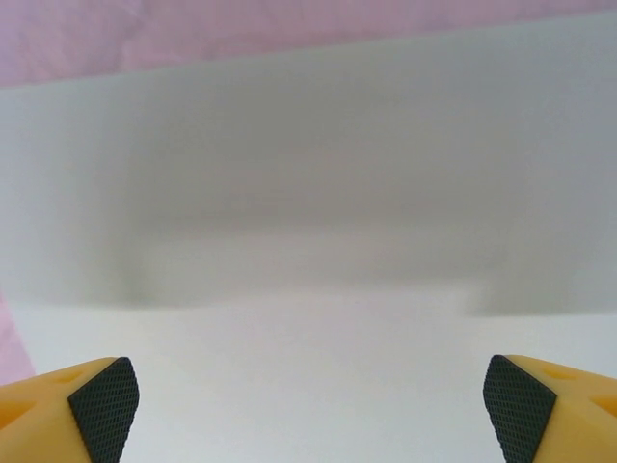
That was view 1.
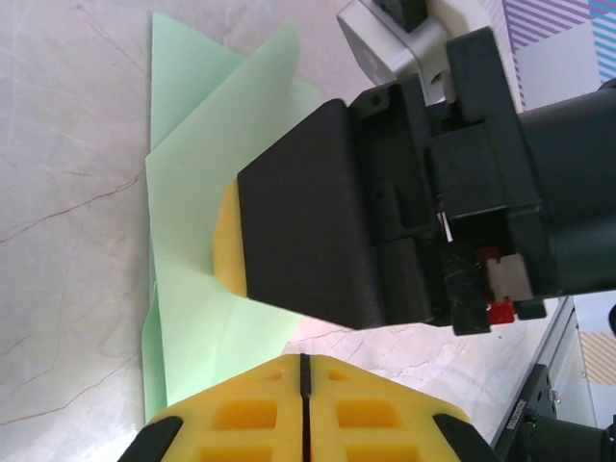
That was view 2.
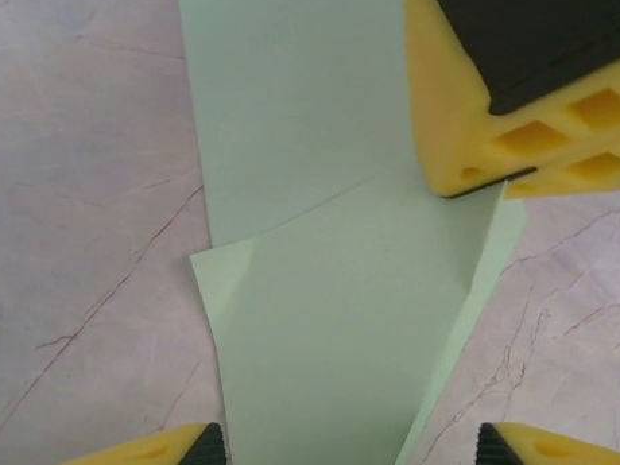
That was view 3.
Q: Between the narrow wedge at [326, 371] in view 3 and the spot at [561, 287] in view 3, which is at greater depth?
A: spot at [561, 287] in view 3
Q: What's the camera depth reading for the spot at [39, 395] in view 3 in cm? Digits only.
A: 11.6
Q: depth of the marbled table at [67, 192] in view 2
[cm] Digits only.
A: 11.6
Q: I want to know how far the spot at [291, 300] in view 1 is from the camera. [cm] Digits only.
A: 10.9
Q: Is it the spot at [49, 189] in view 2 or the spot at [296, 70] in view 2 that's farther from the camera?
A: spot at [296, 70] in view 2
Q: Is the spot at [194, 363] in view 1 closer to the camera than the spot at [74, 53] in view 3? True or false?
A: true
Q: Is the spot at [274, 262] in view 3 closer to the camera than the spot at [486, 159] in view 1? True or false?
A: false
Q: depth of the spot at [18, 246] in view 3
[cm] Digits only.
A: 13.1
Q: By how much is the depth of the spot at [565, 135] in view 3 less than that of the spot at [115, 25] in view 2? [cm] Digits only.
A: 5.1
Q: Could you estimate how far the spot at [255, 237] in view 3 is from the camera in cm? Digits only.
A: 14.2
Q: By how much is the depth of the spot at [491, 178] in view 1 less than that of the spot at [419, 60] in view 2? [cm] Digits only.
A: 3.0
